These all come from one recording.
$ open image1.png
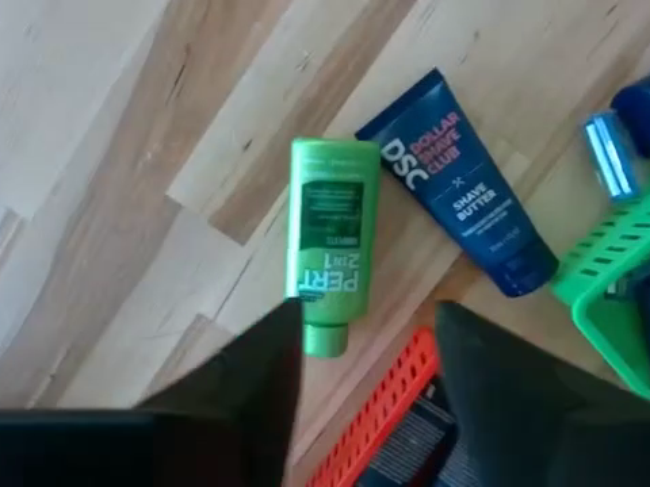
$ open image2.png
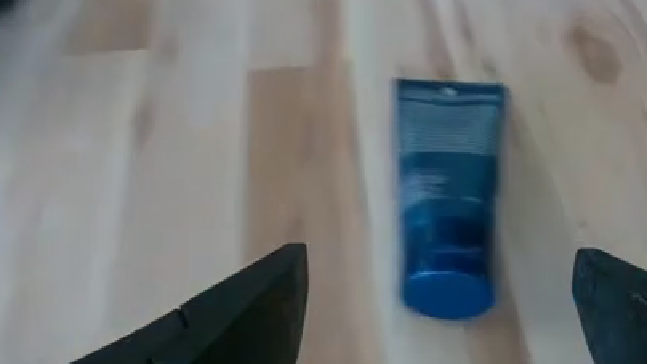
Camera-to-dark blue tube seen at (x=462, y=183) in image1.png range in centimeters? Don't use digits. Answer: nineteen centimetres
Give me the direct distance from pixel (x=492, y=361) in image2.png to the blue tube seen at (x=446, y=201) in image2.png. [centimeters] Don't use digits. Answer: five centimetres
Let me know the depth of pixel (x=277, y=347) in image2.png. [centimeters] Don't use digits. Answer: nine centimetres
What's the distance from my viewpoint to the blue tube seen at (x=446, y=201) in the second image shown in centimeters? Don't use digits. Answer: sixteen centimetres
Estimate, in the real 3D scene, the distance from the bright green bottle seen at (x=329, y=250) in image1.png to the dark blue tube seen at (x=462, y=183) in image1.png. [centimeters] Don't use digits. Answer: six centimetres
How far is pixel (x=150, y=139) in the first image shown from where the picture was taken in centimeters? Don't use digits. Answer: twenty centimetres
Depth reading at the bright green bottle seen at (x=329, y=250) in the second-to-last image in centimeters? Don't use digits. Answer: eighteen centimetres
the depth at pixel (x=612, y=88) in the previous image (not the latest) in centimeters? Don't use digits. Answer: twenty centimetres
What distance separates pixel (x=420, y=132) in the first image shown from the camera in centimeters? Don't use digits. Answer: nineteen centimetres
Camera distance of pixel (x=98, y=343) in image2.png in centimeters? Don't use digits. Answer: seventeen centimetres
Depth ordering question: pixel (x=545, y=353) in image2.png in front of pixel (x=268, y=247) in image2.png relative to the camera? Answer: yes
